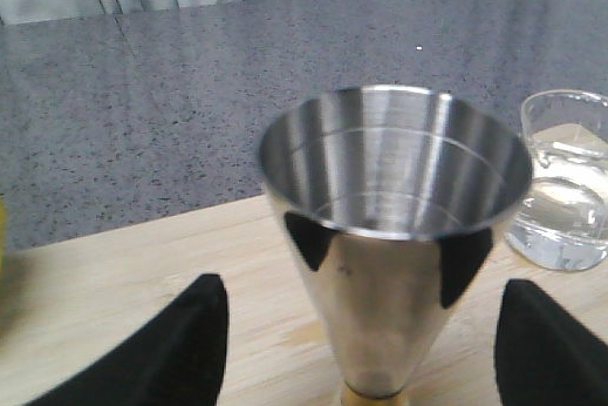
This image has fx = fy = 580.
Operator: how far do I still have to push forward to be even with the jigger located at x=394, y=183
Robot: 1.4 centimeters.
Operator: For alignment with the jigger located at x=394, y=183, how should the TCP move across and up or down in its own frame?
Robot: Right by 0.6 centimeters; up by 2.3 centimeters.
